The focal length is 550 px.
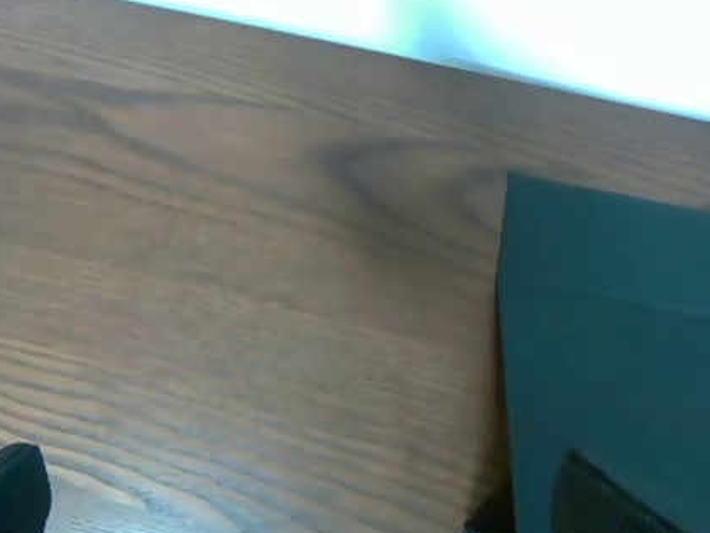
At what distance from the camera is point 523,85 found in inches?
17.38

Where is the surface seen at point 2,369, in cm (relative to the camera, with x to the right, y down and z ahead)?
(-23.0, 6.7, 33.2)

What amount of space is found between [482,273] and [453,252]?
24 millimetres

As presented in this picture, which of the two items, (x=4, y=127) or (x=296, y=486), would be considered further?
(x=4, y=127)

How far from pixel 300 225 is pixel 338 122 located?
0.287ft

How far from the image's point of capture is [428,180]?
0.41 meters

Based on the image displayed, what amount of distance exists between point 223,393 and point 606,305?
0.869 feet

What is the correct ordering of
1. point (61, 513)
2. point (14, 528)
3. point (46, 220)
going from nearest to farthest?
point (14, 528) < point (61, 513) < point (46, 220)

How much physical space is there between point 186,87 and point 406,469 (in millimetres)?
314

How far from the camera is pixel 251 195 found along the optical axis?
0.39 metres

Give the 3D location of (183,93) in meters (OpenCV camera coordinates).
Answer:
(-0.130, -0.130, 0.405)

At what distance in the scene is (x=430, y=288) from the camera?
38.5 cm

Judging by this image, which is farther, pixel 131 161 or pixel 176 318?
pixel 131 161

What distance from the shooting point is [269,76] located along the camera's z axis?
0.42 m

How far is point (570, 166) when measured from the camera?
0.43 meters

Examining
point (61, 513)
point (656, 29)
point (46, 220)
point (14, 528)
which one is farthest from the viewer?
point (656, 29)

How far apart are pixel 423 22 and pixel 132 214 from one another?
0.25 m

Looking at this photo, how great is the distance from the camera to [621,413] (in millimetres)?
334

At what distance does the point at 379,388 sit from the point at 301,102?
0.713 feet

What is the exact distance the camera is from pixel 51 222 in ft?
1.19

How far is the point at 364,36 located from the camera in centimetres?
43.4

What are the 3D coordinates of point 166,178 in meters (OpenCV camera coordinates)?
(-0.136, -0.063, 0.384)

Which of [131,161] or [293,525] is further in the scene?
[131,161]
